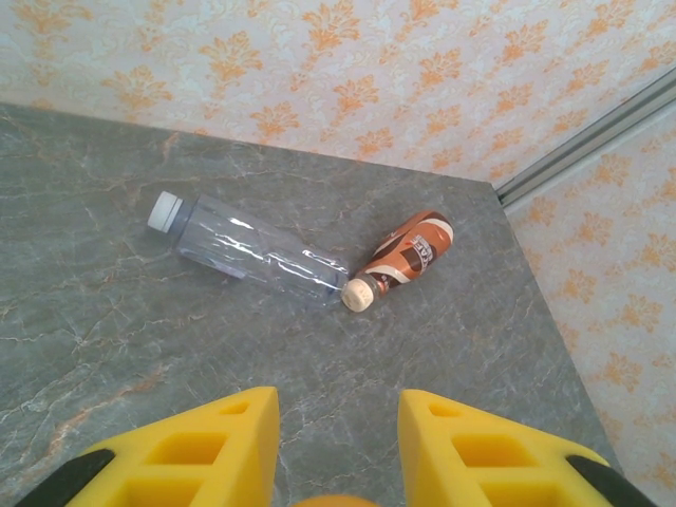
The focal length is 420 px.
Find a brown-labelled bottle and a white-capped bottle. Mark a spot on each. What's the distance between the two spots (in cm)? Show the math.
Brown-labelled bottle: pixel (407, 252), depth ~ 45.5 cm
White-capped bottle: pixel (214, 235), depth ~ 34.6 cm
Gap in the image plane ~ 18.0 cm
Depth gap = 45.5 - 34.6 = 10.9 cm
Distance = sqrt(gap in the image plane**2 + depth gap**2) = sqrt(18.0**2 + 10.9**2) = 21.0 cm
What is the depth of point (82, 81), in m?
0.358
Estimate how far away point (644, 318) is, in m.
0.596
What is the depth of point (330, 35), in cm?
38.0
